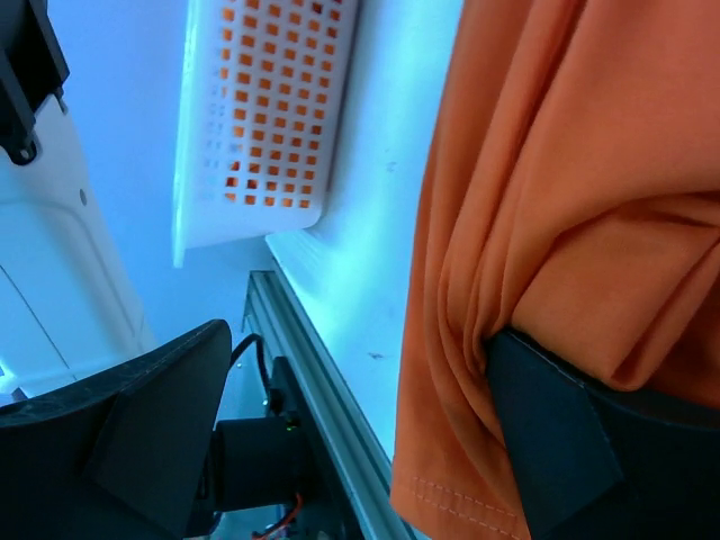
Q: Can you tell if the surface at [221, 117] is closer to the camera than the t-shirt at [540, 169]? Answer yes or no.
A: no
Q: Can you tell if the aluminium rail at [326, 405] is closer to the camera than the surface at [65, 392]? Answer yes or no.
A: no
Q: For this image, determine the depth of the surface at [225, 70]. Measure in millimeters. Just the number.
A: 258
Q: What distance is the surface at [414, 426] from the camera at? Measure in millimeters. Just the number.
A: 141
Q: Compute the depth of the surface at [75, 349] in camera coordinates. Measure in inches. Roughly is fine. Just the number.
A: 8
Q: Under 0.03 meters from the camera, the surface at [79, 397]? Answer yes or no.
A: no
